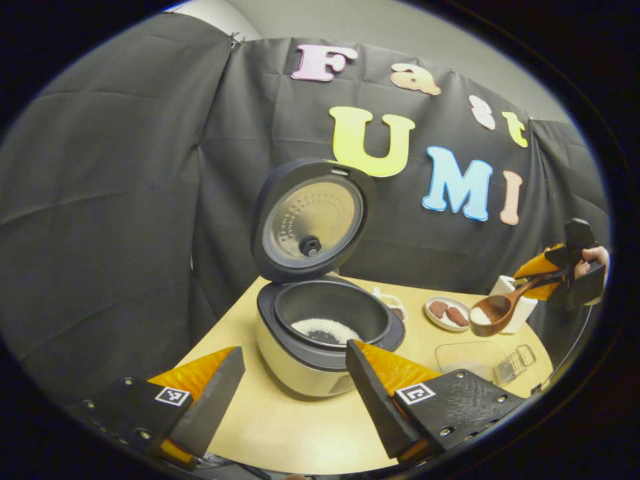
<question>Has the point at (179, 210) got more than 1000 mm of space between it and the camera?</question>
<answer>no</answer>
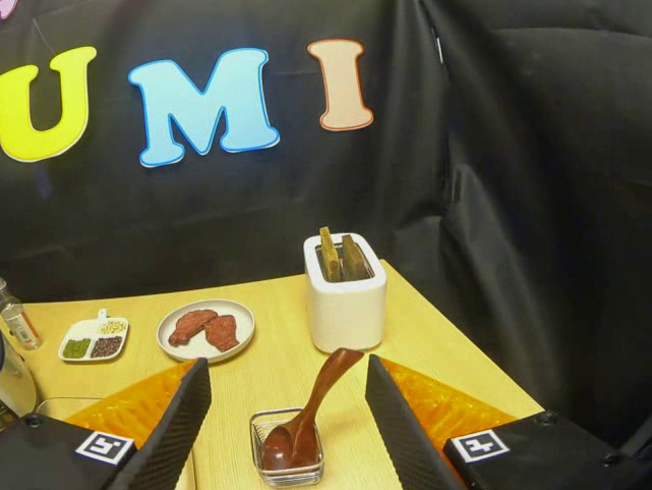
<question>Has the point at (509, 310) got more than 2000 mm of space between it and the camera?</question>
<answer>no</answer>
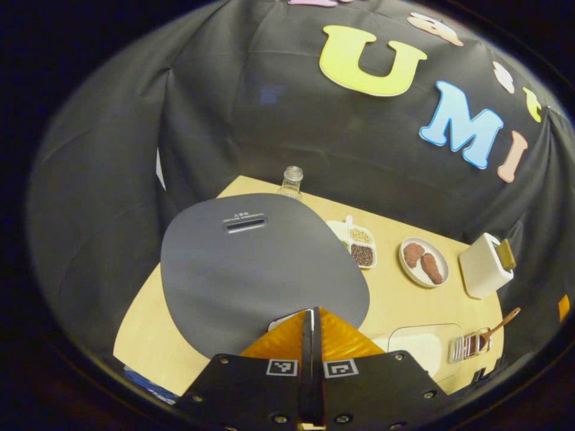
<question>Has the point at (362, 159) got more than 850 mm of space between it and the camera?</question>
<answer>no</answer>
